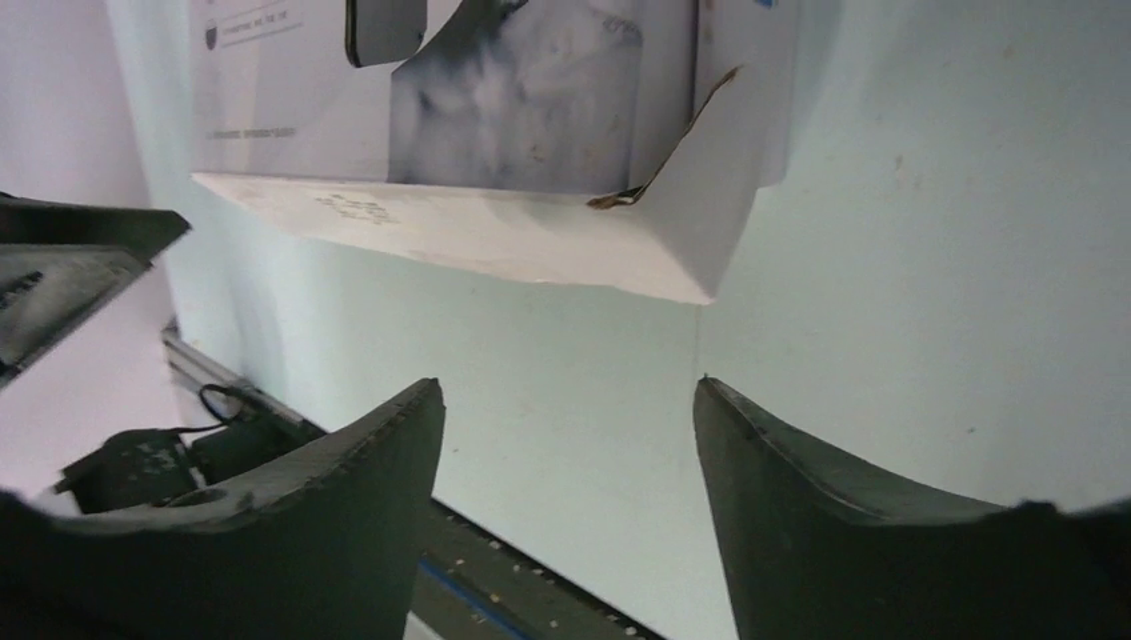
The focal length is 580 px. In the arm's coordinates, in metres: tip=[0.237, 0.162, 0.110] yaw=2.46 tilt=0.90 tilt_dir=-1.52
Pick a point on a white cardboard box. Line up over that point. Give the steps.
White cardboard box: at (642, 240)
Spot straight below the gripper: (730, 318)
Gap right in the picture: about 0.012 m (as if seen from straight overhead; perspective puts the point's pixel left of the landing spot)
Gap up in the picture: about 0.038 m
Picture right, in the arm's axes = (cos(yaw), sin(yaw)) = (cos(2.46), sin(2.46)) = (-0.777, 0.630)
Picture up, in the arm's axes = (-sin(yaw), cos(yaw)) = (-0.630, -0.777)
Move = gap right * picture right + gap up * picture up = 0.012 * (-0.777, 0.630) + 0.038 * (-0.630, -0.777) = (-0.033, -0.022) m
New position = tip + move = (0.237, 0.162) + (-0.033, -0.022) = (0.204, 0.140) m
Distance to move = sqrt((-0.033)^2 + (-0.022)^2) = 0.040 m
Lined up already (within 0.02 m)? 0.040 >= 0.02, so no
